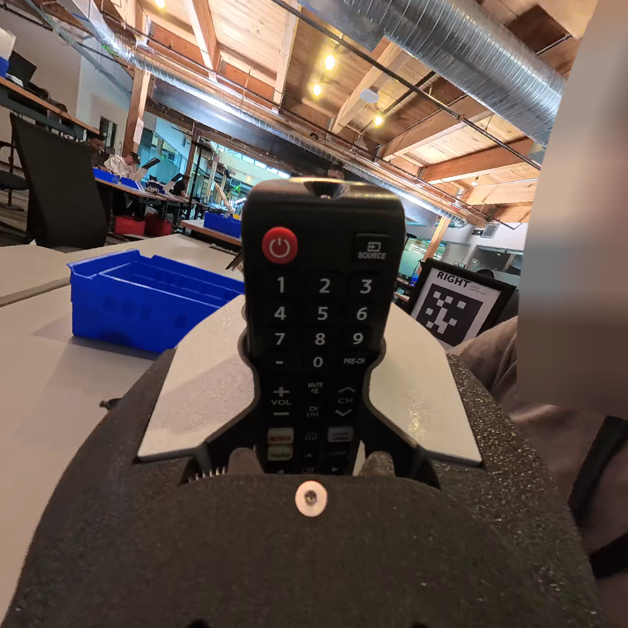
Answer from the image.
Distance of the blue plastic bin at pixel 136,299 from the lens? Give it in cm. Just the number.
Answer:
36.2
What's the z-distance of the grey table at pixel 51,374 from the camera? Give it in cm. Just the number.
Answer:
29.7
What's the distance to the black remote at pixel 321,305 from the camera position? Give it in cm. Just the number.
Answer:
7.9
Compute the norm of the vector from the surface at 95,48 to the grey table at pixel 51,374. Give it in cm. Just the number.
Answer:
781.4
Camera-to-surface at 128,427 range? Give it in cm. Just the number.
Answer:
6.5
